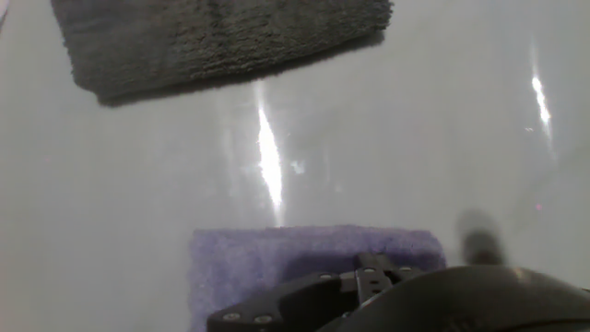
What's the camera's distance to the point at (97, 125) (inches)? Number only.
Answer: 10.6
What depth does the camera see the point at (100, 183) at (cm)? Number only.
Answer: 26.6
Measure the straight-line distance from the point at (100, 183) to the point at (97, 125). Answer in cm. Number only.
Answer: 3.7
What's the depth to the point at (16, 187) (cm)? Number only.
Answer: 26.3
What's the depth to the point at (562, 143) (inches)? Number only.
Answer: 11.0
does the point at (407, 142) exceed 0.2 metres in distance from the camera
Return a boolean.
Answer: true
